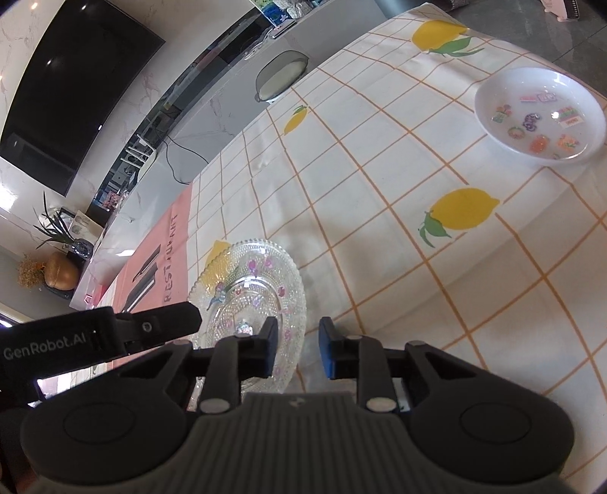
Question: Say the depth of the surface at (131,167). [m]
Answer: about 1.464 meters

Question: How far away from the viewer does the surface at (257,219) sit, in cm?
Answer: about 26.0 centimeters

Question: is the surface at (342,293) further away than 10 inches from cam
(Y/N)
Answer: N

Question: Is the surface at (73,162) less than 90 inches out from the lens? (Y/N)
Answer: Y

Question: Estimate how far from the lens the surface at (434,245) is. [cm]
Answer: about 14.4 centimeters

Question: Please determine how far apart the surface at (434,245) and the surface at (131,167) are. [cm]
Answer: about 179.6 centimeters

